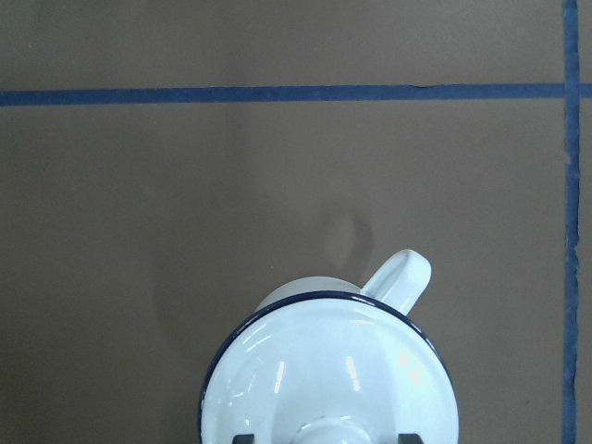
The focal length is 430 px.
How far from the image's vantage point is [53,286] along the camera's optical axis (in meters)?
0.286

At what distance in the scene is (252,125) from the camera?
28.2 cm

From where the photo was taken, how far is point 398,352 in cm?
17.5

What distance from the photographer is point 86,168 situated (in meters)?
0.284

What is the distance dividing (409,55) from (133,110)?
0.603 feet

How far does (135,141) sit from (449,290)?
22.8 cm

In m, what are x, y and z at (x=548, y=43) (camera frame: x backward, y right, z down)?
(-0.277, 0.164, -0.117)

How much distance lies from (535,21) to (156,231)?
28.2cm

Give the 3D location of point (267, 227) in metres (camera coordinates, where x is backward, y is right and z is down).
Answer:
(-0.283, -0.019, 0.002)

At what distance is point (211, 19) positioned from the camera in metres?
0.281

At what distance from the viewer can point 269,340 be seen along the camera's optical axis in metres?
0.178

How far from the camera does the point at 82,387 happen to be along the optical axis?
0.942 ft

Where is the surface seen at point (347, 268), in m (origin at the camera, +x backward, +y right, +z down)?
(-0.282, 0.034, 0.030)

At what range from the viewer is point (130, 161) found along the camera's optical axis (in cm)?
28.4

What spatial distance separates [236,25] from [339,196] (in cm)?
13.0

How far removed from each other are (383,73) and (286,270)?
0.143 m

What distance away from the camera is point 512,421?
0.926ft

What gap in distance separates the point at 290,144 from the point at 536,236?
17.1 cm
